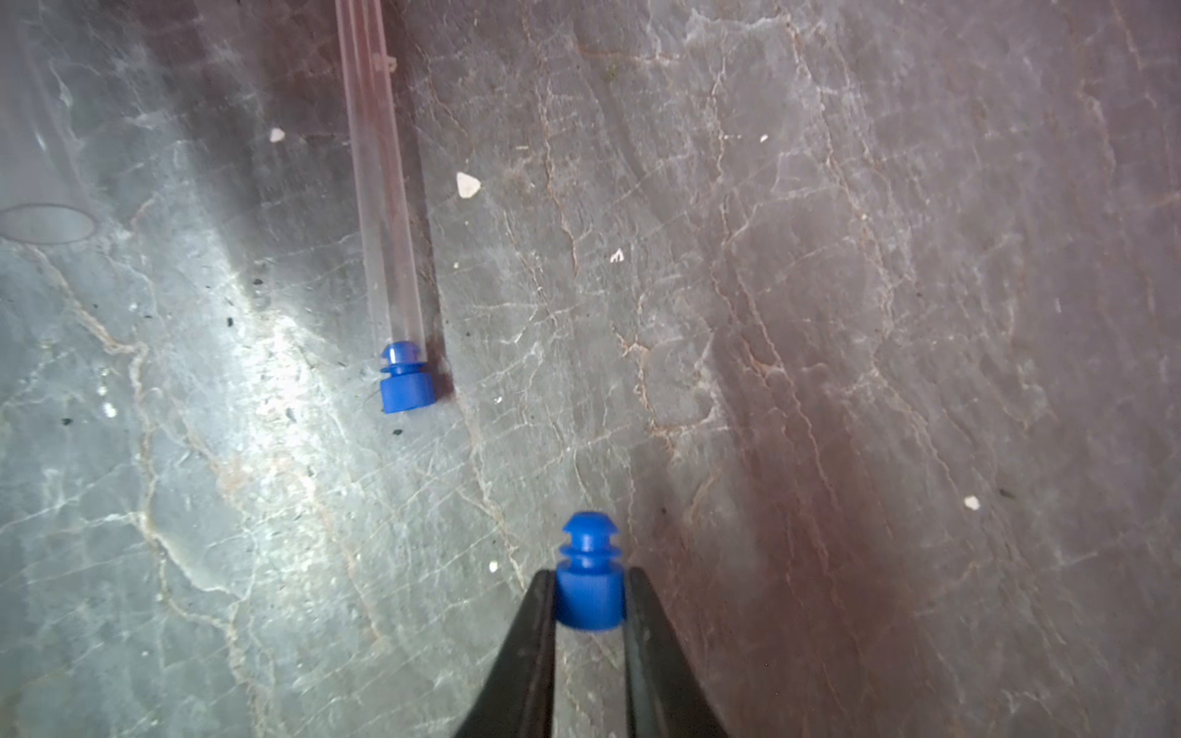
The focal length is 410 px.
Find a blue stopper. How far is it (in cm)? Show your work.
Location: (588, 608)
Endpoints: (556, 571), (623, 571)
Size in pixels = 623 - 556 = 67 px
Physical size ~ 1.4 cm
Distance from the camera = focal length * physical size / size in pixels = 410 * 1.4 / 67 = 8.6 cm
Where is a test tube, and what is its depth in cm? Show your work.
Location: (387, 249)
Endpoints: (358, 207), (406, 201)
Size in pixels = sqrt((406 - 358)**2 + (207 - 201)**2) = 48 px
Physical size ~ 1.7 cm
Distance from the camera = focal length * physical size / size in pixels = 410 * 1.7 / 48 = 14.5 cm
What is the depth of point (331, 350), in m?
0.139
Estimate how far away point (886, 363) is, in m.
0.176
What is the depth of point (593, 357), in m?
0.154
